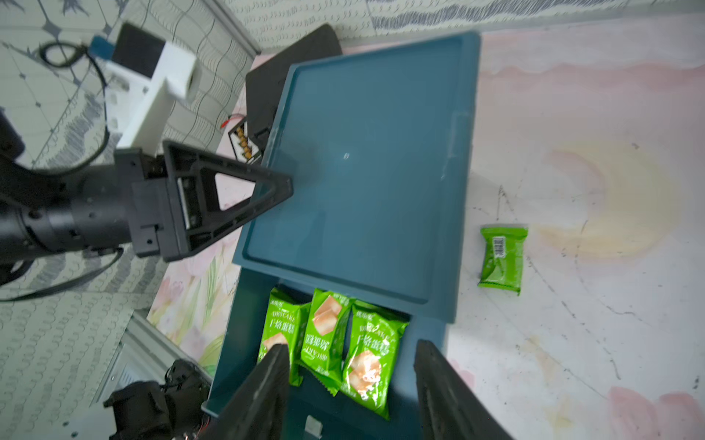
**which is deeper point (x=266, y=34) or point (x=602, y=207)
Answer in a sentence.**
It would be point (x=266, y=34).

**camera distance: point (x=570, y=359) less than point (x=84, y=389)? Answer yes or no.**
yes

**How far is point (x=68, y=30) from me, looking through this camera in centimetres? Answer in a sentence.**
Point (x=68, y=30) sits about 43 cm away.

**For this image, is point (x=375, y=15) less than 80 cm away from the camera? Answer yes or no.**
yes

**depth of point (x=89, y=369)
Measure in centimetres. Tell me briefly.**
Approximately 56 cm.

**Distance from point (x=602, y=207) to point (x=375, y=15) in centimetres? Tell me briefly.**
Somewhere around 51 cm.

